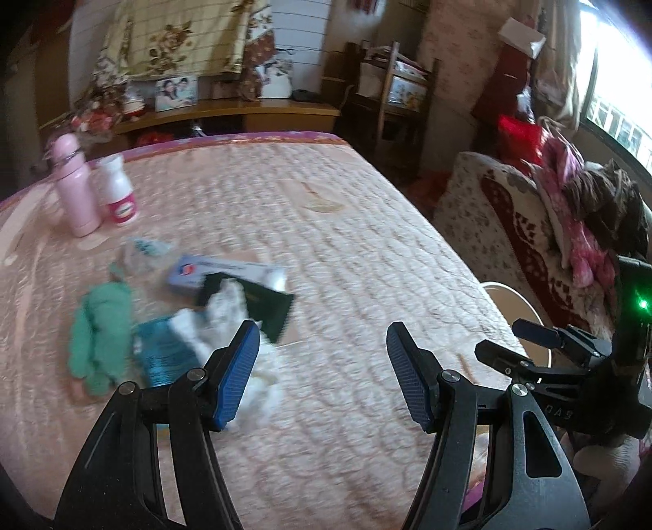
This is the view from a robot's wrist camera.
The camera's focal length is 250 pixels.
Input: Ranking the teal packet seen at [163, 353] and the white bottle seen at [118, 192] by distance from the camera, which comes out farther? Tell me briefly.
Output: The white bottle is farther.
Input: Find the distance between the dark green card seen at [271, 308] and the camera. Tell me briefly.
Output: Approximately 0.22 m.
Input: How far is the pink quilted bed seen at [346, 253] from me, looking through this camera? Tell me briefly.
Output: Roughly 0.34 m.
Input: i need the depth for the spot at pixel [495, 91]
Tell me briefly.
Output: I'd estimate 0.98 m.
